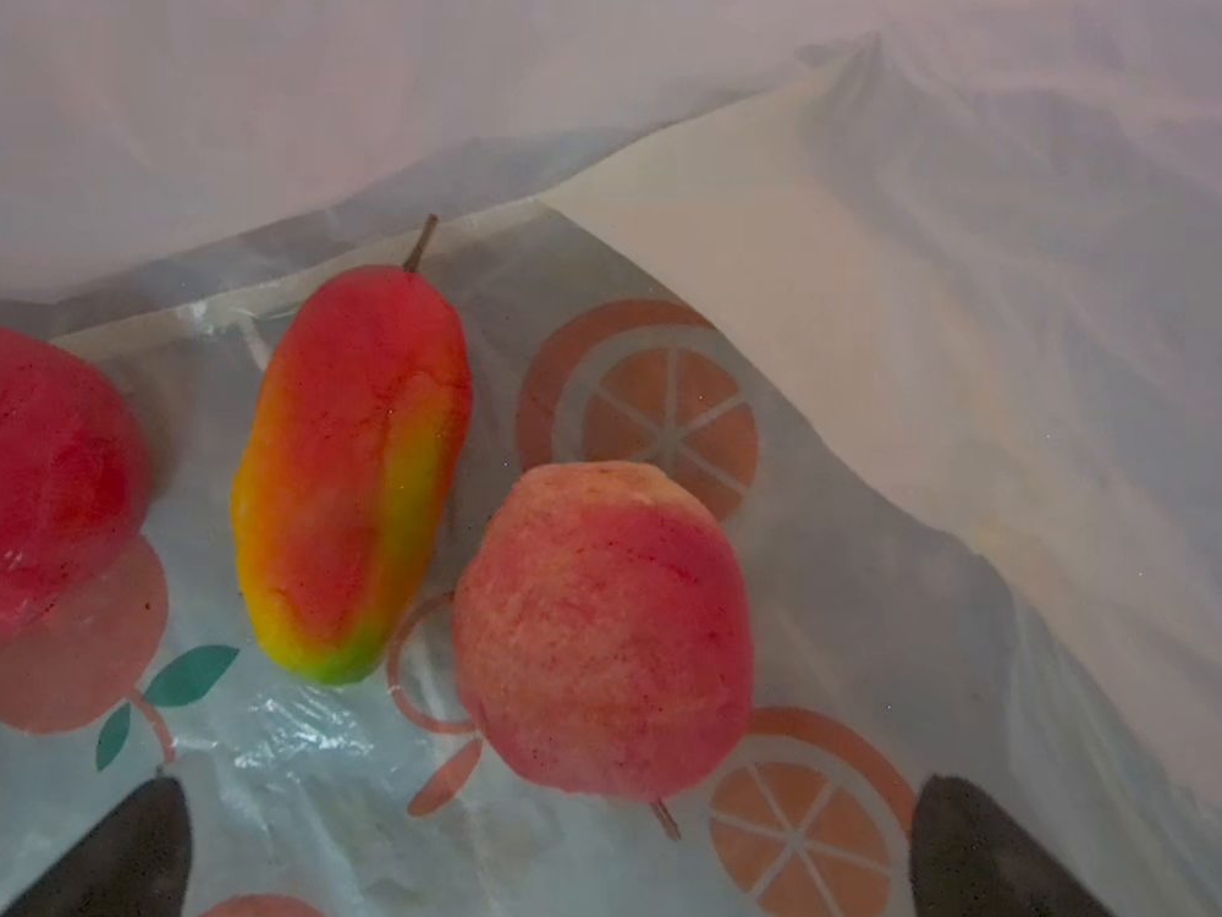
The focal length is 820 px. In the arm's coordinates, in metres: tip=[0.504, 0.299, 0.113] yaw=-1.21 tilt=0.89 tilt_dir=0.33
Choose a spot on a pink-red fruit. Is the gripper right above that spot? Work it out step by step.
Pink-red fruit: at (605, 631)
Where the gripper would land: (540, 785)
Gap right in the picture ≈ 0.011 m
Gap up in the picture ≈ 0.024 m
Picture right, in the arm's axes = (cos(yaw), sin(yaw)) = (cos(-1.21), sin(-1.21)) = (0.353, -0.936)
Picture up, in the arm's axes = (-sin(yaw), cos(yaw)) = (0.936, 0.353)
Move = gap right · picture right + gap up · picture up = 0.011 · (0.353, -0.936) + 0.024 · (0.936, 0.353) = (0.026, -0.002) m
Goal = tip + move = (0.504, 0.299) + (0.026, -0.002) = (0.530, 0.297) m
Length of the move = √(0.026² + (-0.002)²) = 0.026 m
Lined up (within 0.02 m)? 0.026 ≥ 0.02, so no
